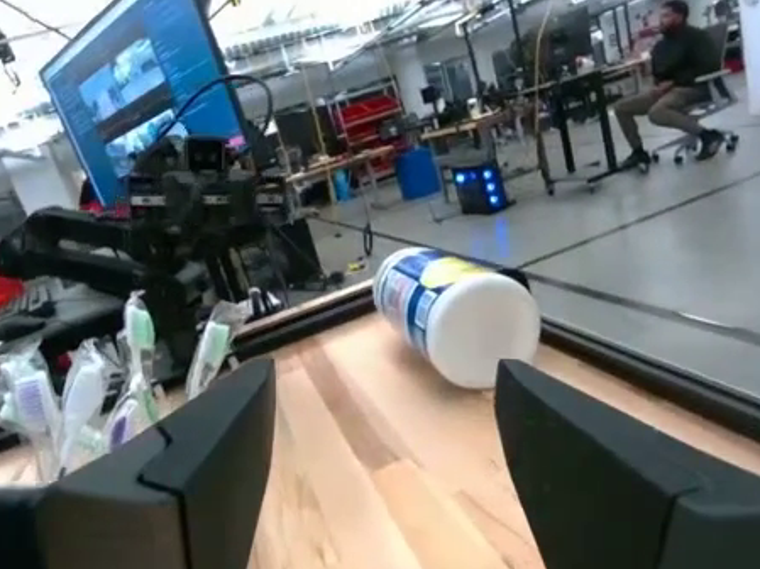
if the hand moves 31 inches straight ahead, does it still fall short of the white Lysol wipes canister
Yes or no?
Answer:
No.
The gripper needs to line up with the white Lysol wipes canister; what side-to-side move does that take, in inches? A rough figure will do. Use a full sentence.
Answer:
Centering the tool tip on the white Lysol wipes canister calls for a sideways translation of 4 inches right.
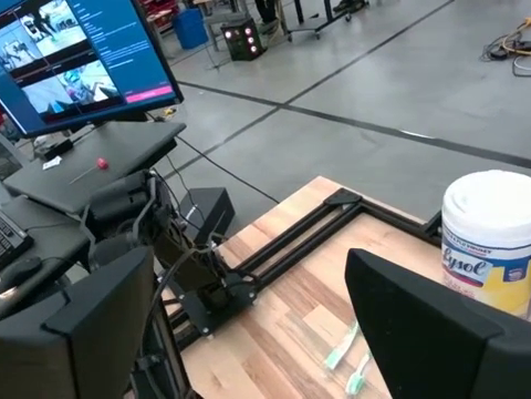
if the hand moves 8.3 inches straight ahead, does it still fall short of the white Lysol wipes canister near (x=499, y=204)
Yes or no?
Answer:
Yes.
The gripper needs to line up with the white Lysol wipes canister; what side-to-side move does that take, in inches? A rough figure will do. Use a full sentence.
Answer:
Centering the tool tip on the white Lysol wipes canister calls for a sideways translation of 12 inches right.
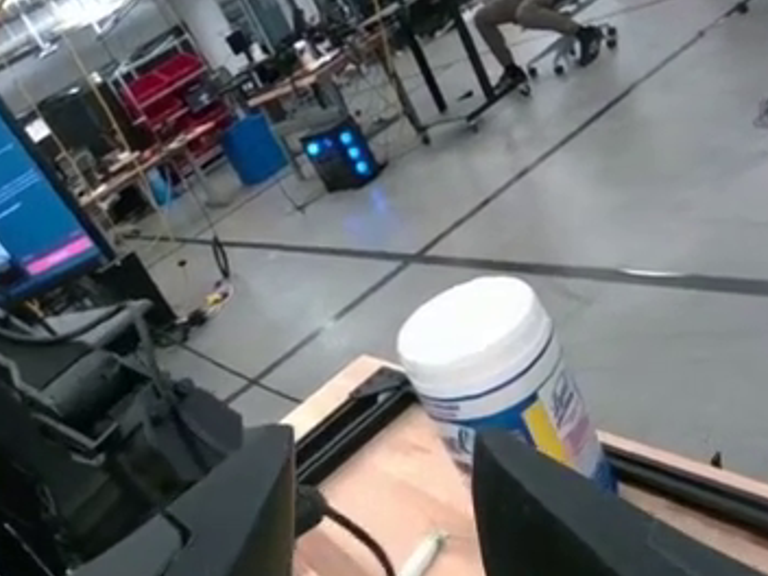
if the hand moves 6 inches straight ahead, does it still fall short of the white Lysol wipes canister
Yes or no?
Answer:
Yes.
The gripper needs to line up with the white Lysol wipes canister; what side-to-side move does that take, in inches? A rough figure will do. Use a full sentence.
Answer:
Centering the tool tip on the white Lysol wipes canister calls for a sideways translation of 4 inches right.
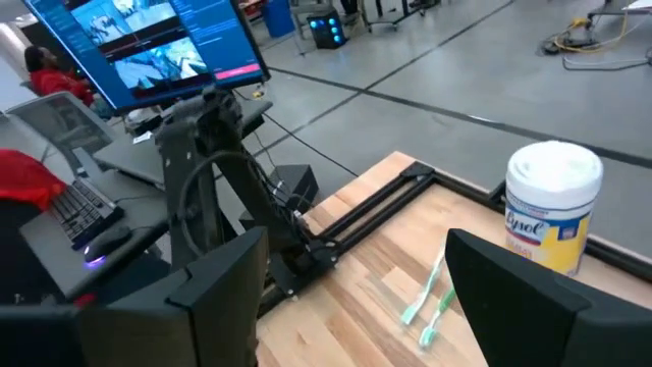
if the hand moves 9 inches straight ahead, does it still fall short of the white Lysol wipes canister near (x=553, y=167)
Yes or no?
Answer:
Yes.
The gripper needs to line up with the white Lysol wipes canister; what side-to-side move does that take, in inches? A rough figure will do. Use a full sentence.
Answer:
Centering the tool tip on the white Lysol wipes canister calls for a sideways translation of 11 inches right.
